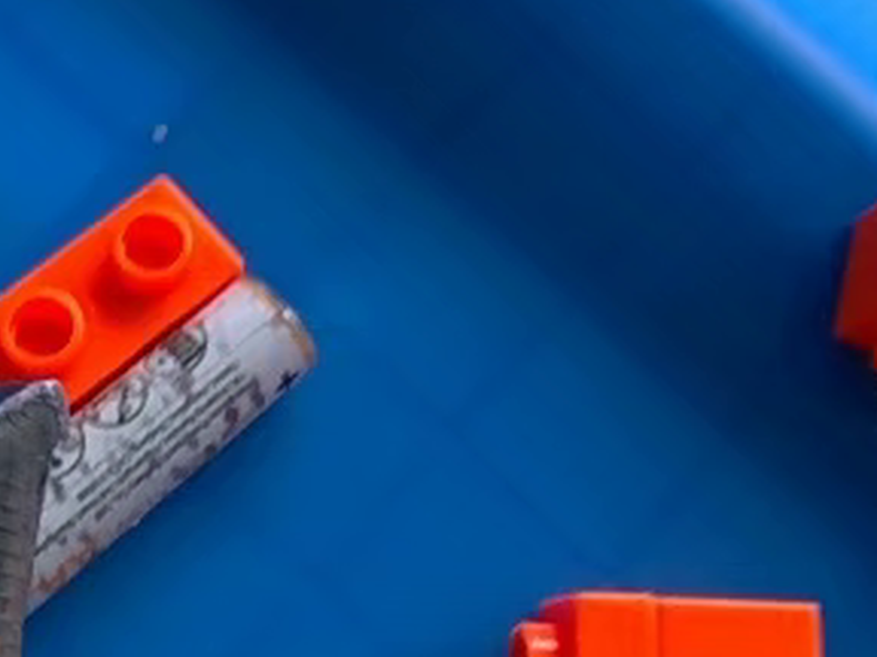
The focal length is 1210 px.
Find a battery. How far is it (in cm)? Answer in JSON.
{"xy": [214, 378], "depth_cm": 14.4}
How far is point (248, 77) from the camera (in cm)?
17.2
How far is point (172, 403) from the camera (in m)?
0.143
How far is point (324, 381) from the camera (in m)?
0.159
